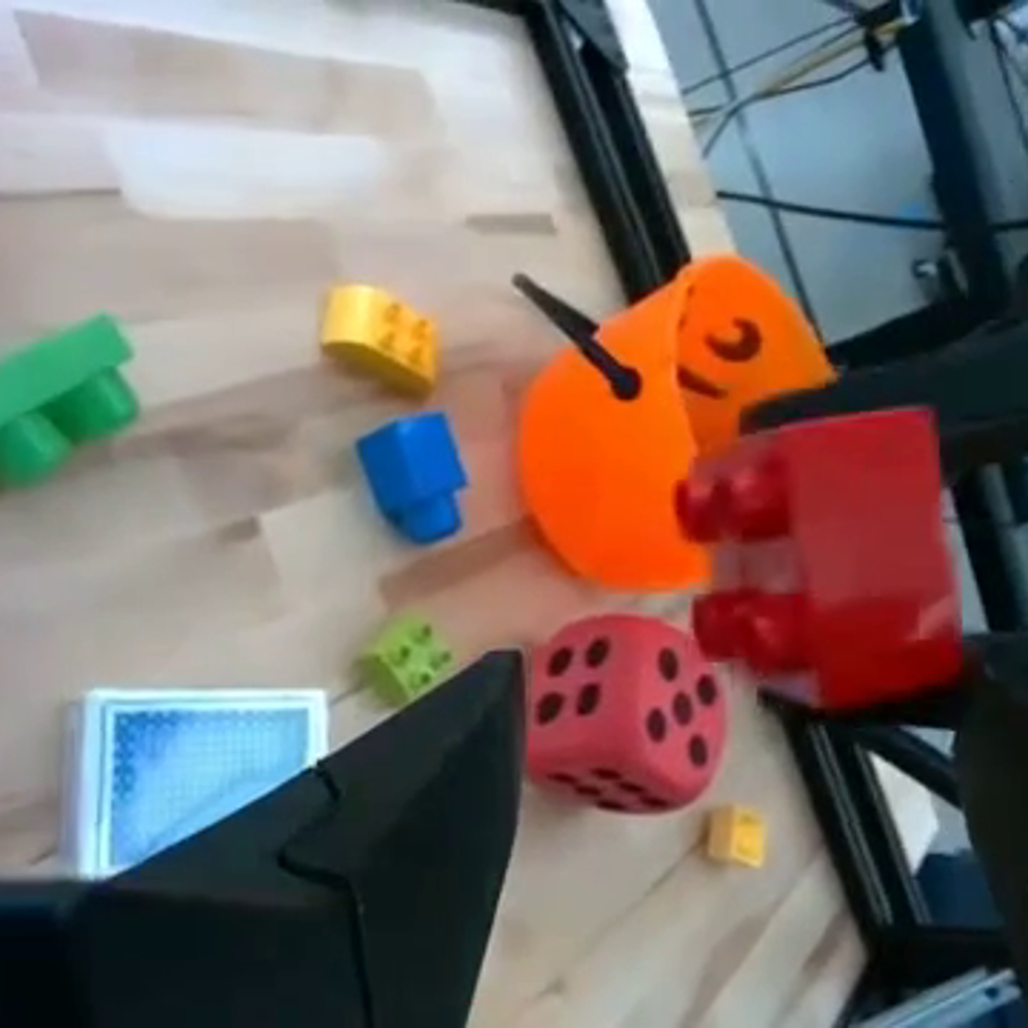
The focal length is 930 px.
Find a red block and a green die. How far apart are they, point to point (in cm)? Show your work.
Red block: at (829, 609), depth ≈ 10.2 cm
Green die: at (404, 666), depth ≈ 41.2 cm
Difference across the image ≈ 14.0 cm
Depth difference = 41.2 - 10.2 = 31.0 cm
Distance = sqrt(difference across the image^2 + depth difference^2) = sqrt(14.0^2 + 31.0^2) = 34.0 cm
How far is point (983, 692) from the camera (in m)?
0.094
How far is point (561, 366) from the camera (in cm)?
49.6
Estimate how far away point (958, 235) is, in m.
1.028
